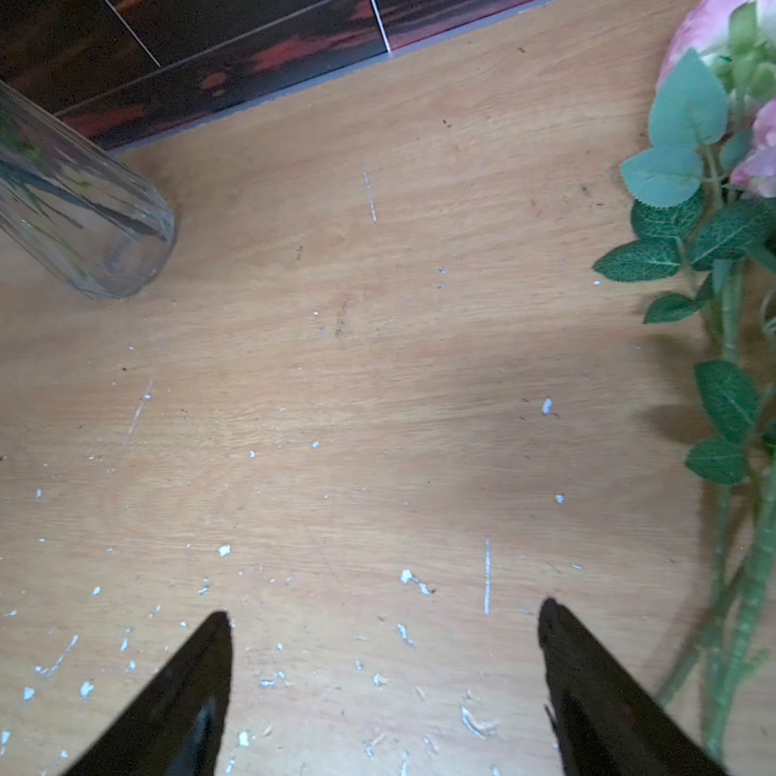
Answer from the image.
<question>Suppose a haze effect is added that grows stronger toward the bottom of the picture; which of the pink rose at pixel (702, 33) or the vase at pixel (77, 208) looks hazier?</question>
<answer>the vase</answer>
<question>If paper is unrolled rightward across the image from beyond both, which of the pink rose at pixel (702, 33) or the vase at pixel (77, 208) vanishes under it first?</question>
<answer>the vase</answer>
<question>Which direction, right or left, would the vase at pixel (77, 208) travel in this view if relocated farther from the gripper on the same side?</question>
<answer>left</answer>
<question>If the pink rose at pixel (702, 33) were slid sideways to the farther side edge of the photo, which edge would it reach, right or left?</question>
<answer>left</answer>
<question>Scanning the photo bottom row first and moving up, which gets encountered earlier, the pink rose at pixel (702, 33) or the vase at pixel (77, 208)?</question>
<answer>the vase</answer>
